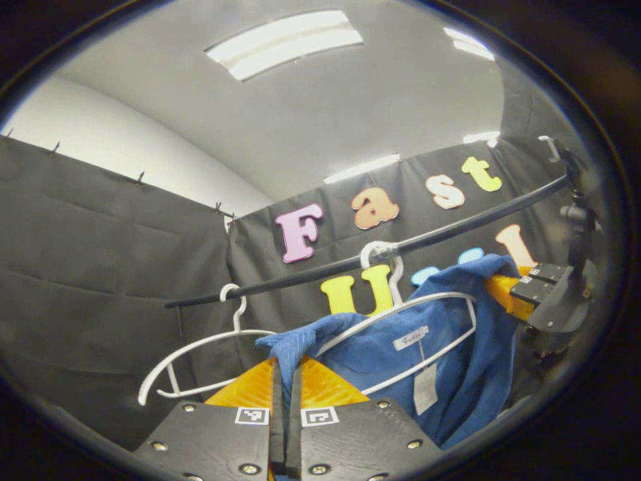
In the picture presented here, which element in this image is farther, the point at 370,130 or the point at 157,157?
the point at 370,130

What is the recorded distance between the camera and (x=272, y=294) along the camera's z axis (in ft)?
3.29

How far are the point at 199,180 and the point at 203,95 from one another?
100.2cm

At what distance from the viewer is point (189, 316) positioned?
78.0cm

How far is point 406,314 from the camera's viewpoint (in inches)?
9.18

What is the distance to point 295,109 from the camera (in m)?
1.81

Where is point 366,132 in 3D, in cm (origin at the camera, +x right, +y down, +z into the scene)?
(59.8, -142.6, 219.3)

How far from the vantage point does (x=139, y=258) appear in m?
0.68

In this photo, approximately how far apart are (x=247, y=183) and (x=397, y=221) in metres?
2.16

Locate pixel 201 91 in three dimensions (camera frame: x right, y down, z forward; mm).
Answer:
(-1022, -1610, 1291)

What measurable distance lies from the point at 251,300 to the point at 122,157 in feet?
4.90

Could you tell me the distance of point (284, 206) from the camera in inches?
49.03

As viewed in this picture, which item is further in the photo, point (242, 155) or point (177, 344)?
point (242, 155)

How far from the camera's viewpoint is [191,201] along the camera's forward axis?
1141mm

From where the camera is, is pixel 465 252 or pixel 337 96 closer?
pixel 465 252

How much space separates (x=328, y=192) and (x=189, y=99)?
1.75 metres

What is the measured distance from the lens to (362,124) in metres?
2.08

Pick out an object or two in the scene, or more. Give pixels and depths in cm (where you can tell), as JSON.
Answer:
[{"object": "black rail", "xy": [461, 228], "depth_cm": 23.4}, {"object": "blue corduroy jacket", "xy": [447, 361]}]
